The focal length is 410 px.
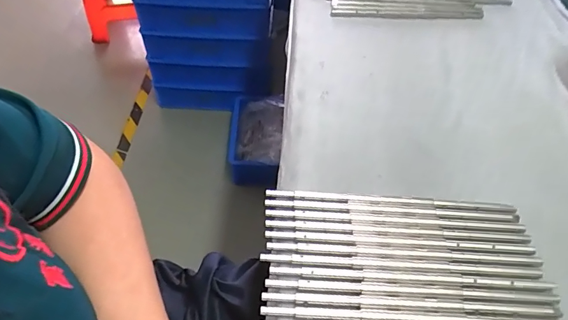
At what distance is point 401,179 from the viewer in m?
0.367

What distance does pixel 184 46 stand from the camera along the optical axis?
1.276 meters

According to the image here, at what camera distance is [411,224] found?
0.337 metres

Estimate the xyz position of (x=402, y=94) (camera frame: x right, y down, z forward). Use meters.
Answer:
(0.131, -0.073, 0.457)

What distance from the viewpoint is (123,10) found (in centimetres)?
160.9

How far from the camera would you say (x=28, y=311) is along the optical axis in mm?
200

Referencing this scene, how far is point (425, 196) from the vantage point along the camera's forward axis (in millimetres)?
356

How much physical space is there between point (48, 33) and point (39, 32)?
62 mm

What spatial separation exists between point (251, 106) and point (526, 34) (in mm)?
900

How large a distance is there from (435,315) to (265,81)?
112.6cm

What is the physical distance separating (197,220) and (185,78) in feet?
1.553

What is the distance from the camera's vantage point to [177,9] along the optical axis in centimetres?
117.9

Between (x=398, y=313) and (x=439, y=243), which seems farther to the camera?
(x=439, y=243)

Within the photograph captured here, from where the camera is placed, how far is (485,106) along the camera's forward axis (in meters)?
0.448

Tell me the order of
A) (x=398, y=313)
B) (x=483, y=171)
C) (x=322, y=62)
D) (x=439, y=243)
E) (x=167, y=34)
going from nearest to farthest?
(x=398, y=313)
(x=439, y=243)
(x=483, y=171)
(x=322, y=62)
(x=167, y=34)

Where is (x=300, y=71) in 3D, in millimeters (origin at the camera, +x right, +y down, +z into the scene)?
(19, -102, 478)

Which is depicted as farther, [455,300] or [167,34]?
[167,34]

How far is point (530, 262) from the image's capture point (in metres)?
0.320

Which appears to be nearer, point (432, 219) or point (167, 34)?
point (432, 219)

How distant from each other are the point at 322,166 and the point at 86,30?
5.660 feet

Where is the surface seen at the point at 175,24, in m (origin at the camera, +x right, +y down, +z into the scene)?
(-0.320, -0.399, 1.219)

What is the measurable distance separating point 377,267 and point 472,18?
0.427m

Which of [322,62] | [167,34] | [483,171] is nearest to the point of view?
[483,171]
